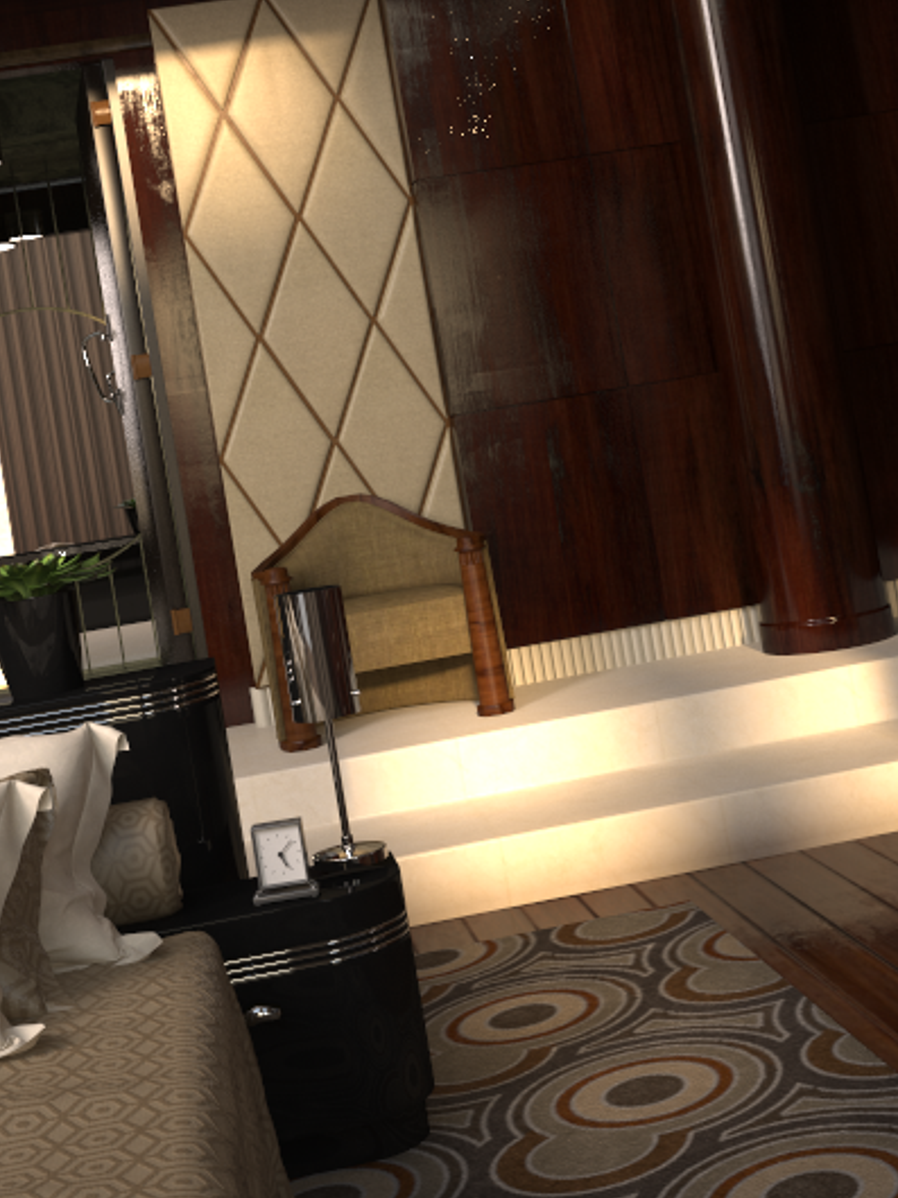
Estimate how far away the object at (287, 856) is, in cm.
269.0
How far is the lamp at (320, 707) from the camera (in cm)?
283.0
